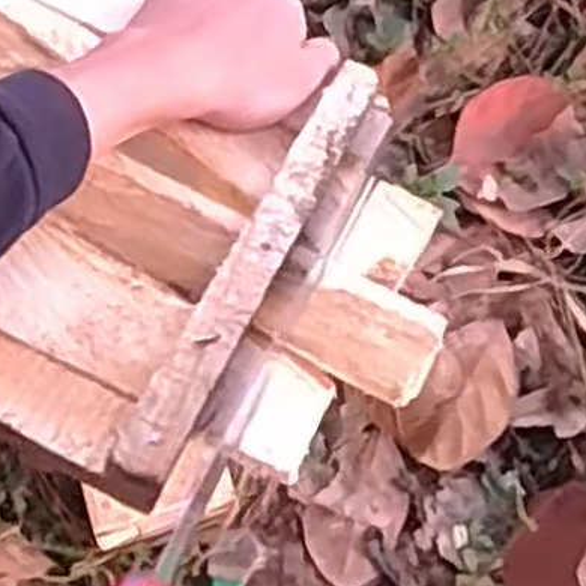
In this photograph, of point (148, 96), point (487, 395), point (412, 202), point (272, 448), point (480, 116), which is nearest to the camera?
point (272, 448)

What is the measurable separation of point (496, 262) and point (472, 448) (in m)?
0.139

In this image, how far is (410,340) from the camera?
1.611 feet

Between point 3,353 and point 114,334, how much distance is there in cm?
4.7

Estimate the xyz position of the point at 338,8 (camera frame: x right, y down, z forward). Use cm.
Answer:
(3.7, -22.7, 86.8)

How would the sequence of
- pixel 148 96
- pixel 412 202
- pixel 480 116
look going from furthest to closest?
1. pixel 480 116
2. pixel 412 202
3. pixel 148 96

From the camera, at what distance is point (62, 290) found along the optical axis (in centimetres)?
46.2

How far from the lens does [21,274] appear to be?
0.461m

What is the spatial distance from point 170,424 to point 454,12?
59.0 cm

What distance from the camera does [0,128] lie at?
0.421 m

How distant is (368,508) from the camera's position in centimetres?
75.4

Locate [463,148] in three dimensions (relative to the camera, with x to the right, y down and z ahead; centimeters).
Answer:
(13.0, -11.2, 85.4)

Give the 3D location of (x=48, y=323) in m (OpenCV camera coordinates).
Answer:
(-0.102, 0.013, 0.452)

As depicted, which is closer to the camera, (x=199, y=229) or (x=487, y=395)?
(x=199, y=229)

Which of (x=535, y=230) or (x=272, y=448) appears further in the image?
(x=535, y=230)

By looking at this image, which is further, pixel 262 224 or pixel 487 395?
pixel 487 395

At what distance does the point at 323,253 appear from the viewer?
0.503 metres

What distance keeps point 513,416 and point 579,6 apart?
35.0 centimetres

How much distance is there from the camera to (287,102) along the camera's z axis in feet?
1.772

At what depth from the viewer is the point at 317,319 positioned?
491 mm

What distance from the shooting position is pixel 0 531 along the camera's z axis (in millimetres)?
709

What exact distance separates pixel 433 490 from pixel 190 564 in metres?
0.174

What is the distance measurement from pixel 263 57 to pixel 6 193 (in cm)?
16.6
